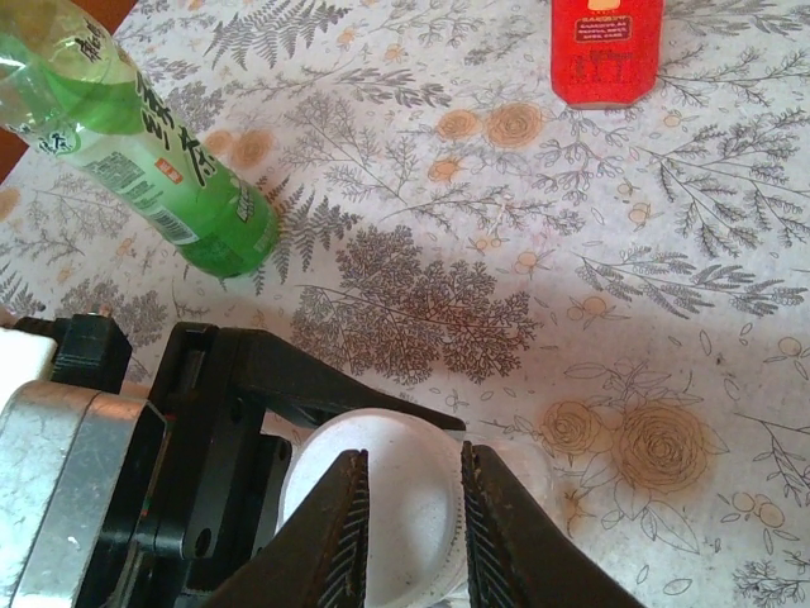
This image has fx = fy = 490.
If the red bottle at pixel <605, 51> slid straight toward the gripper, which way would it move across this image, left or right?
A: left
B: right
A
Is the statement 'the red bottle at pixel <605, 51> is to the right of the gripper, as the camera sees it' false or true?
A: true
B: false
A
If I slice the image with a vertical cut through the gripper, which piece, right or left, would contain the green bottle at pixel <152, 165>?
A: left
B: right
A
